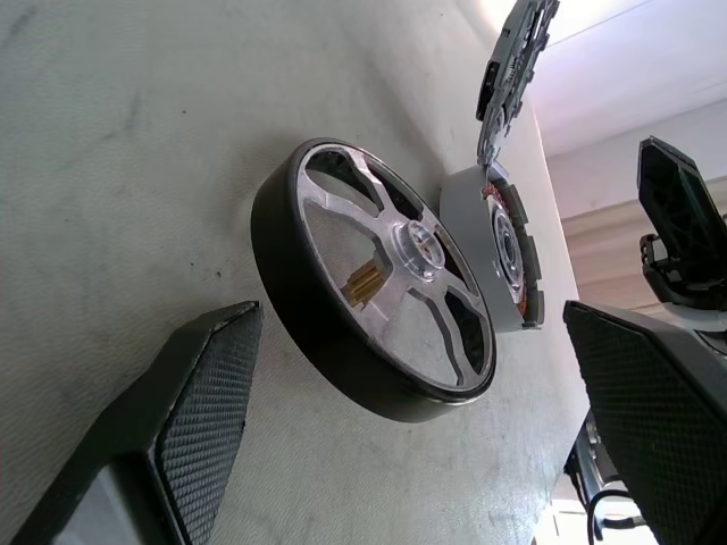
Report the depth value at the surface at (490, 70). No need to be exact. 179 millimetres, roughly.
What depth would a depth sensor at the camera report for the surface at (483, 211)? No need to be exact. Depth: 203 millimetres.
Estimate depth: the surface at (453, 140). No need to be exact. It's roughly 293 millimetres from the lens.
